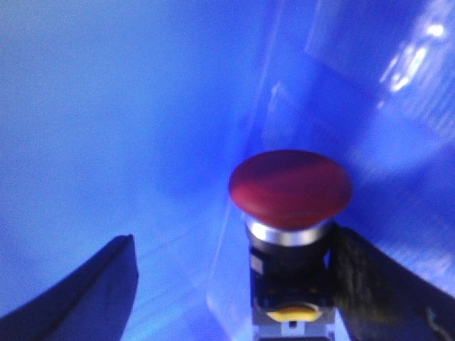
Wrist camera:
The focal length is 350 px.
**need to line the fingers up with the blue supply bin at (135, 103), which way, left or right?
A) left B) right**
A

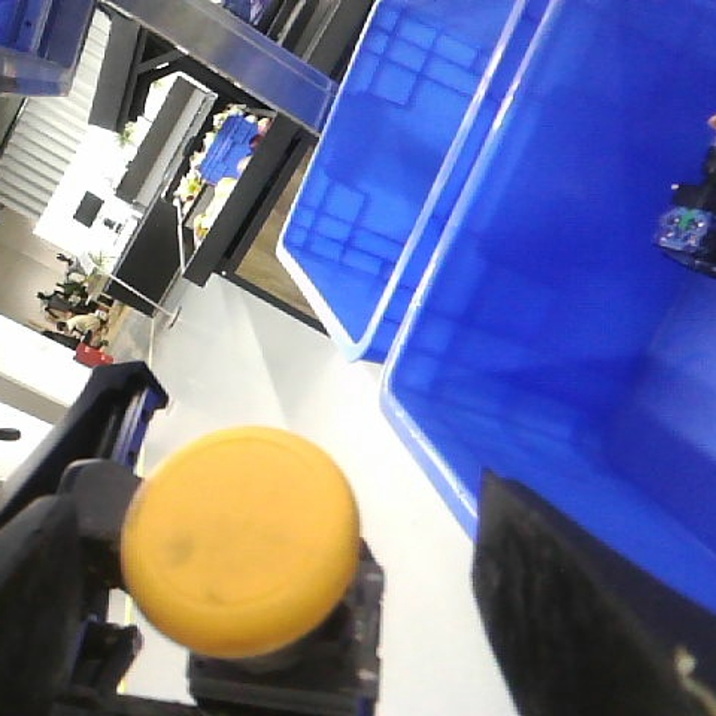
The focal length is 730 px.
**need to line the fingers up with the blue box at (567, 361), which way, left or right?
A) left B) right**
B

